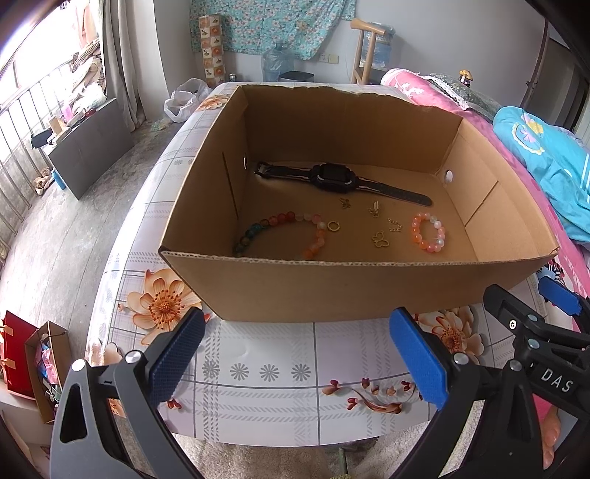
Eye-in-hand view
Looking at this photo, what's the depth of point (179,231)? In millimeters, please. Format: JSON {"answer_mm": 102}
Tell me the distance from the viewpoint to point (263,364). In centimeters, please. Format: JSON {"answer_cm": 16.0}
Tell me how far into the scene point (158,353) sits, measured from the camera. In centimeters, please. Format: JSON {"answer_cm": 6.5}
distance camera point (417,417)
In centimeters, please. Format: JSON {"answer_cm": 13.1}
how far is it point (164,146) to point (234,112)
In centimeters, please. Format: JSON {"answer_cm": 124.5}
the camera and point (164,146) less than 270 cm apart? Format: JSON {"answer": true}
